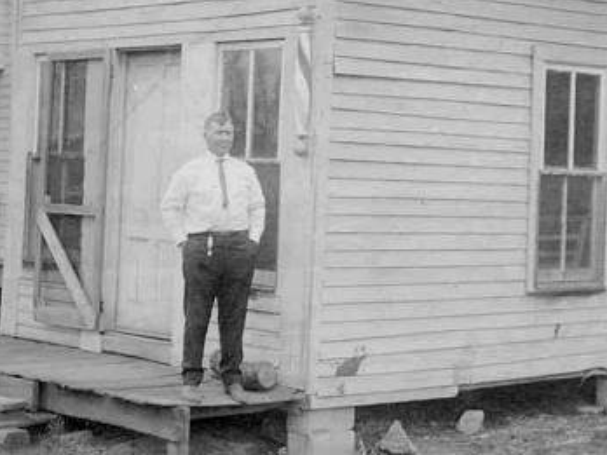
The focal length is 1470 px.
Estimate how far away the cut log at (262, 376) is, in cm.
967.6
